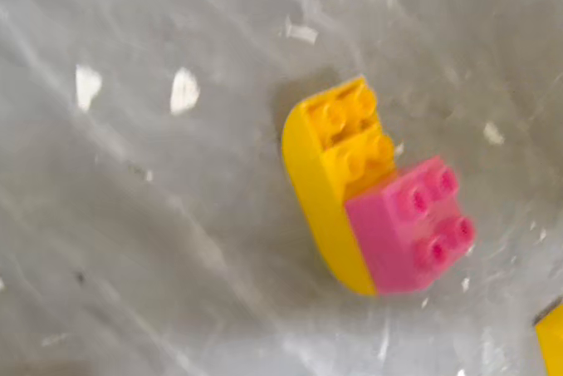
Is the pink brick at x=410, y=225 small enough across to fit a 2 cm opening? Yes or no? No.
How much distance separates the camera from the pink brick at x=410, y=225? The camera is 7 in from the pink brick at x=410, y=225.
